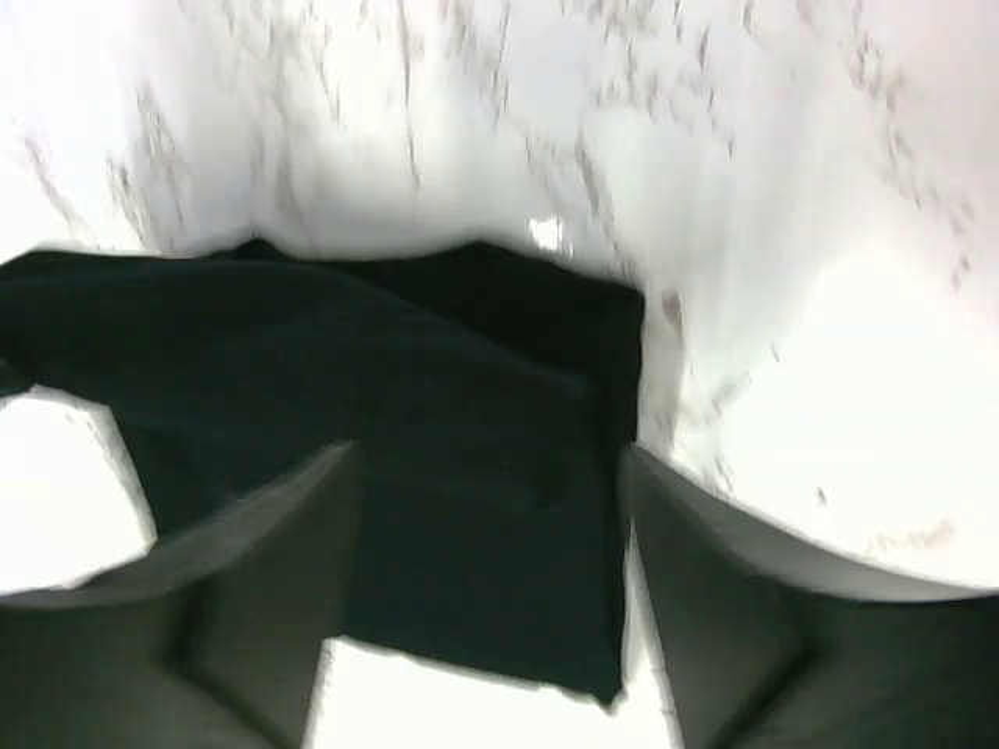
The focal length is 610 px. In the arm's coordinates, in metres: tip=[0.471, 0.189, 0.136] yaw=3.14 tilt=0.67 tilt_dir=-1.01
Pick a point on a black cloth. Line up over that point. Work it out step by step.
Black cloth: pixel (476, 365)
Spot straight below the gripper: (602, 347)
Offset right in the picture ≈ -0.042 m
Offset up in the picture ≈ -0.004 m
Picture right, in the arm's axes = (cos(yaw), sin(yaw)) = (cos(3.14), sin(3.14)) = (-1.000, 0.002)
Picture up, in the arm's axes = (-sin(yaw), cos(yaw)) = (-0.002, -1.000)
Move = offset right × picture right + offset up × picture up = -0.042 × (-1.000, 0.002) + (-0.004) × (-0.002, -1.000) = (0.042, 0.004) m
Goal = tip + move = (0.471, 0.189) + (0.042, 0.004) = (0.513, 0.193) m
Distance to move = √(0.042² + 0.004²) = 0.042 m
Lined up already (within 0.02 m)? 0.042 ≥ 0.02, so no
